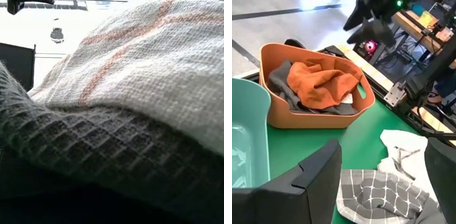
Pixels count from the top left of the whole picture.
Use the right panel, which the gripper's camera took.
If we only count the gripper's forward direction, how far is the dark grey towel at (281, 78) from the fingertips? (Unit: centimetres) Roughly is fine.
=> 38 centimetres.
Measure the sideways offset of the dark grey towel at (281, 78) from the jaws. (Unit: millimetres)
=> Roughly 207 millimetres left.
